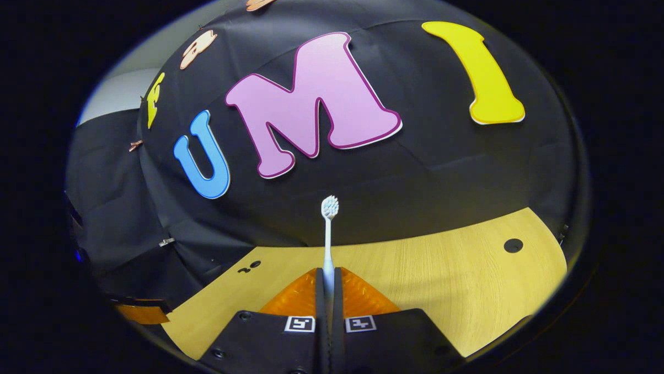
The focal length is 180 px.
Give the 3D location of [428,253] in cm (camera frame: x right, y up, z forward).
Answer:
(23.2, -17.7, 35.0)

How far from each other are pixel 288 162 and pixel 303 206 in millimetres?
146

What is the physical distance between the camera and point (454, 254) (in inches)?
11.93

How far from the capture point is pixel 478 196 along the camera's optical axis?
1.013 ft

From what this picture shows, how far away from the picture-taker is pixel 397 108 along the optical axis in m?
0.285

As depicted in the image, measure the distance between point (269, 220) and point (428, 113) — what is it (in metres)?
0.556

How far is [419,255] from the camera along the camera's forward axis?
36.1cm

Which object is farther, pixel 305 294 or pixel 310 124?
pixel 310 124

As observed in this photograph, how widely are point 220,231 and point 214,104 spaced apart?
2.069 feet

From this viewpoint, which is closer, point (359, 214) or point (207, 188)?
point (359, 214)

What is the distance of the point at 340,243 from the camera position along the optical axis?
525mm

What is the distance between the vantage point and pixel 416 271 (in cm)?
31.5

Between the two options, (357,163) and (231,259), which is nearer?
(357,163)

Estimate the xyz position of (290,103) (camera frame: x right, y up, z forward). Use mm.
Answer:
(-86, 199, 330)

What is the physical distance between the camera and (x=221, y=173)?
18.61 inches

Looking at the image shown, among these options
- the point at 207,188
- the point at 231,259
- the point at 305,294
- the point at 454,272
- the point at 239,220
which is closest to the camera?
the point at 305,294

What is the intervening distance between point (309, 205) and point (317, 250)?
8.76 inches

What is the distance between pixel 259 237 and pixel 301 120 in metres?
0.563

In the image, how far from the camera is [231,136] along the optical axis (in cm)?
40.3

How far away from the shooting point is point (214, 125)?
39.9cm

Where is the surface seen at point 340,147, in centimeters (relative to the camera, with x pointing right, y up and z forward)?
(1.8, 9.0, 35.2)

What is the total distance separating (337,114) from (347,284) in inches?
12.56

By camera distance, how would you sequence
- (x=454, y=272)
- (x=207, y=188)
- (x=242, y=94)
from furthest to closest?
(x=207, y=188) → (x=242, y=94) → (x=454, y=272)
